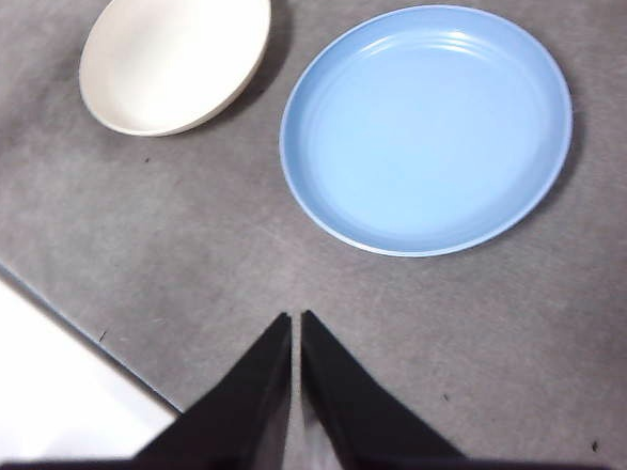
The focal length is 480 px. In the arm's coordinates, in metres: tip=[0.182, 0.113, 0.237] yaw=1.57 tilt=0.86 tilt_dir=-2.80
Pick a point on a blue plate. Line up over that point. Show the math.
Blue plate: pixel (426, 129)
Spot straight below the gripper: (413, 392)
Gap right in the picture ≈ 0.028 m
Gap up in the picture ≈ 0.184 m
Picture right, in the arm's axes = (cos(yaw), sin(yaw)) = (cos(1.57), sin(1.57)) = (0.001, 1.000)
Picture up, in the arm's axes = (-sin(yaw), cos(yaw)) = (-1.000, 0.001)
Move = gap right × picture right + gap up × picture up = 0.028 × (0.001, 1.000) + 0.184 × (-1.000, 0.001) = (-0.184, 0.028) m
Goal = tip + move = (0.182, 0.113) + (-0.184, 0.028) = (-0.002, 0.141) m
Length of the move = √((-0.184)² + 0.028²) = 0.186 m
Lined up already (within 0.02 m)? 0.186 ≥ 0.02, so no
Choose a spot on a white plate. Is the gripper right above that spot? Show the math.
White plate: pixel (176, 45)
Spot straight below the gripper: (413, 392)
Gap right in the picture ≈ -0.194 m
Gap up in the picture ≈ 0.319 m
Picture right, in the arm's axes = (cos(yaw), sin(yaw)) = (cos(1.57), sin(1.57)) = (0.001, 1.000)
Picture up, in the arm's axes = (-sin(yaw), cos(yaw)) = (-1.000, 0.001)
Move = gap right × picture right + gap up × picture up = -0.194 × (0.001, 1.000) + 0.319 × (-1.000, 0.001) = (-0.319, -0.194) m
Goal = tip + move = (0.182, 0.113) + (-0.319, -0.194) = (-0.137, -0.081) m
Length of the move = √((-0.319)² + (-0.194)²) = 0.373 m
Lined up (within 0.02 m)? 0.373 ≥ 0.02, so no
